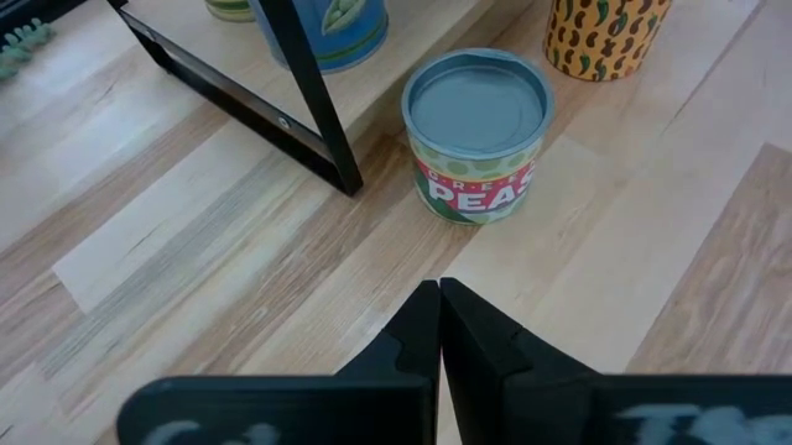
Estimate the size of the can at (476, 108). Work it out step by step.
Actual size ~ 8.1 cm
Endpoints: (441, 215), (496, 49)
Size in pixels = sqrt((496 - 441)**2 + (215 - 49)**2) = 175 px
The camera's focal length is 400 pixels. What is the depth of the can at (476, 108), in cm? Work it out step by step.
Distance from the camera = focal length * actual size / size in pixels = 400 * 8.1 / 175 = 18.5 cm
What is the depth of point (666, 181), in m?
0.20
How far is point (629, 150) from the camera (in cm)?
21.6
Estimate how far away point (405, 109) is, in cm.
17.3
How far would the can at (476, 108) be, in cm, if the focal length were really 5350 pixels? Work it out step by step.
Distance from the camera = focal length * actual size / size in pixels = 5350 * 8.1 / 175 = 247.6 cm
